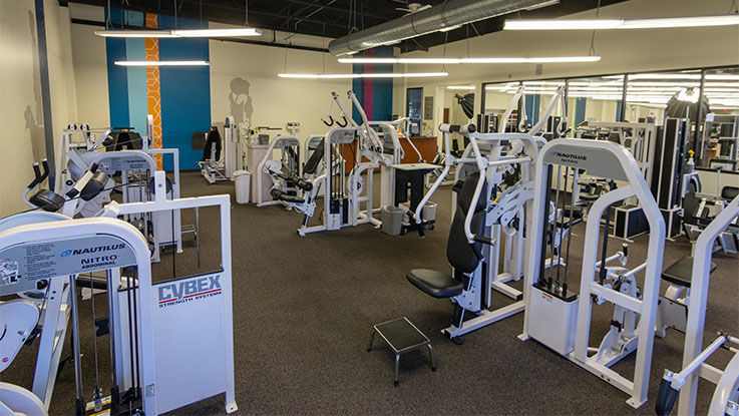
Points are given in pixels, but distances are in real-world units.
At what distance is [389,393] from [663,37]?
7.52 m

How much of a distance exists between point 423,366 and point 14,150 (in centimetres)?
475

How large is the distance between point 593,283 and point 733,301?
2.29 meters

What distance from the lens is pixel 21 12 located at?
512 cm

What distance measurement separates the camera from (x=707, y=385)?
274 centimetres

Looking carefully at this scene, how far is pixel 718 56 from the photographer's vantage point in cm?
637

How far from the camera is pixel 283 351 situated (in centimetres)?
308

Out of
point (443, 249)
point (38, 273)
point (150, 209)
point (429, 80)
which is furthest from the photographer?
point (429, 80)

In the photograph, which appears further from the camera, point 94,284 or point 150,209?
point 94,284

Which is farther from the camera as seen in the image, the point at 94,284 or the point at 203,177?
the point at 203,177

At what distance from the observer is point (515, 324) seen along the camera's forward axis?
351 centimetres

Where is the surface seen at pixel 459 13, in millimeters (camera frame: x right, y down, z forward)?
(1303, -2809, 6188)

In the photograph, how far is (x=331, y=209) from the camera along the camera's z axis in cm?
623

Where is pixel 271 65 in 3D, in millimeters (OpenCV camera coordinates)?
(-2712, -3930, 11828)

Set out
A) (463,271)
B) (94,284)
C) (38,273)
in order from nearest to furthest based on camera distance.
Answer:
(38,273) < (94,284) < (463,271)

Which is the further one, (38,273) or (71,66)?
(71,66)

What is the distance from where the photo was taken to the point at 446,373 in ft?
9.31

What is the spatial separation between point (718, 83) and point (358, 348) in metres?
7.02

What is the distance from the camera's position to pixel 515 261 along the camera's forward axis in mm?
4383

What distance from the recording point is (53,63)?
6984 millimetres

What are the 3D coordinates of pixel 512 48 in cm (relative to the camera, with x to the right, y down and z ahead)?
(325, -362, 973)

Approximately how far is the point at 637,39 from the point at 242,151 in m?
8.04

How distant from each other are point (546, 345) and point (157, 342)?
2.55m
